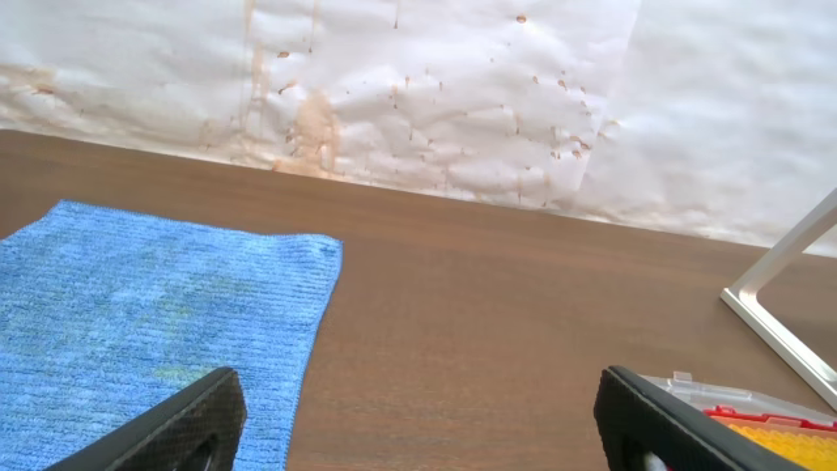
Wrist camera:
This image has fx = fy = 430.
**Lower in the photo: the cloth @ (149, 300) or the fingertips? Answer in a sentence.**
The fingertips are lower in the photo.

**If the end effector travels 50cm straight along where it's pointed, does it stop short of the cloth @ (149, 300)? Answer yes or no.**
No

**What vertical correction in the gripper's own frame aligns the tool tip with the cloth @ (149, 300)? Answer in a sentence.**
In the end effector's frame, the vertical correction needed to align with the cloth @ (149, 300) is 12.5cm down.

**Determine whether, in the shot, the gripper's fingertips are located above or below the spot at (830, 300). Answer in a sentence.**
In the shot, the gripper's fingertips are below the spot at (830, 300).

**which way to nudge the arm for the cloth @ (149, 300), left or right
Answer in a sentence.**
Compared with the jaws, the cloth @ (149, 300) is off to the left.

